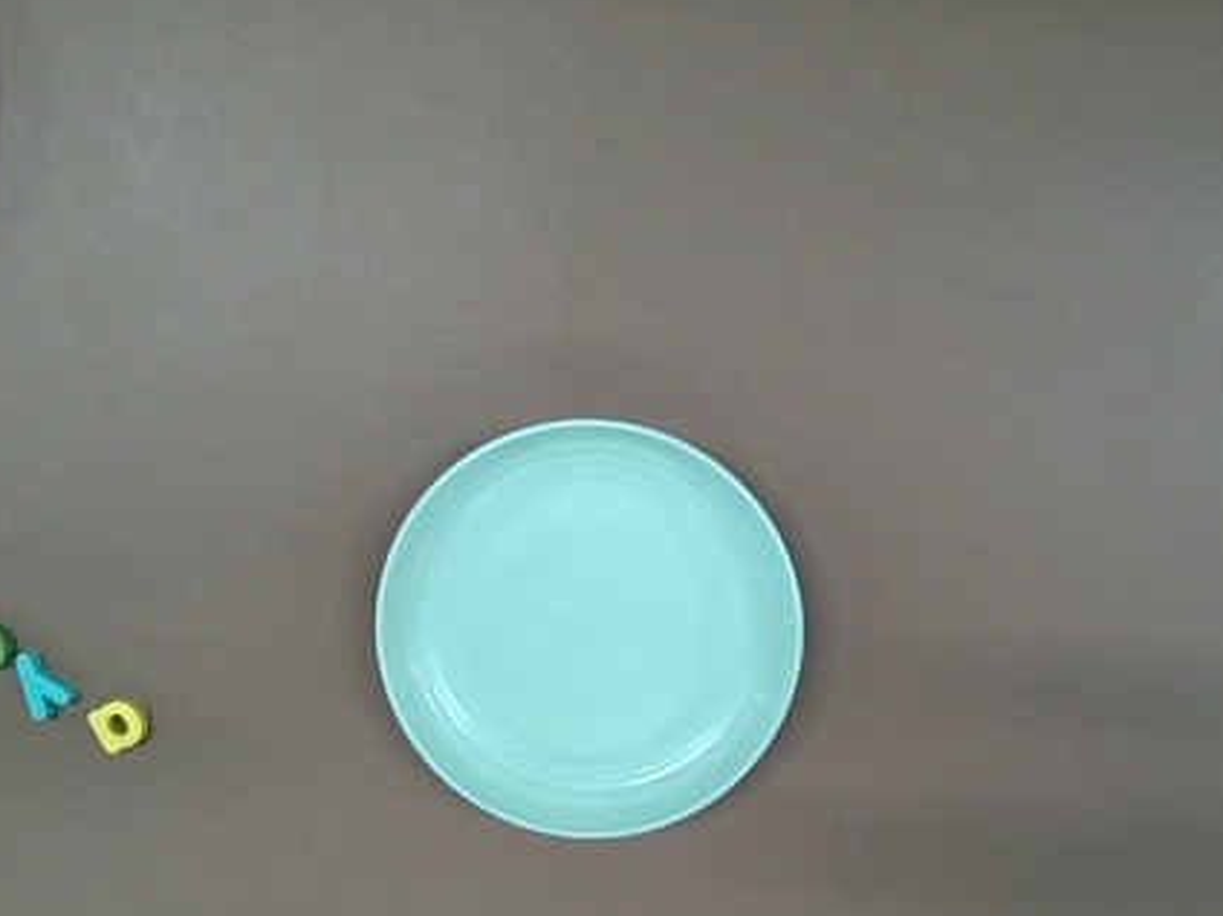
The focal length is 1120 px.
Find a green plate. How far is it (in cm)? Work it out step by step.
Position in the image: (591, 616)
Edge pixels: (377, 628), (802, 628)
Size in the image = 802 - 377 = 425 px
True size: about 19.9 cm
Distance from the camera = focal length * true size / size in the image = 1120 * 19.9 / 425 = 52.4 cm
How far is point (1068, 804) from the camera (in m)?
0.55
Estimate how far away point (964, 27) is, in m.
0.48
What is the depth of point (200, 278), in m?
0.52
